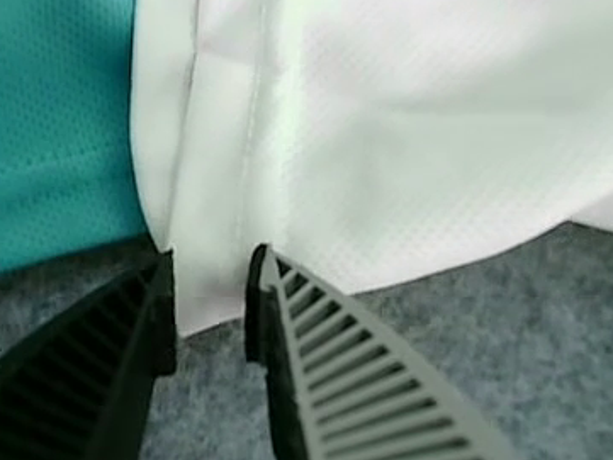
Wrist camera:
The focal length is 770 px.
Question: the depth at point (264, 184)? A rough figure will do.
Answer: 6 inches

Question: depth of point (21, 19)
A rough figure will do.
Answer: 5 inches

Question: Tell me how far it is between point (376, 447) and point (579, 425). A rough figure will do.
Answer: 3 inches

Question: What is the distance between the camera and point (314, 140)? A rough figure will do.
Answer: 6 inches

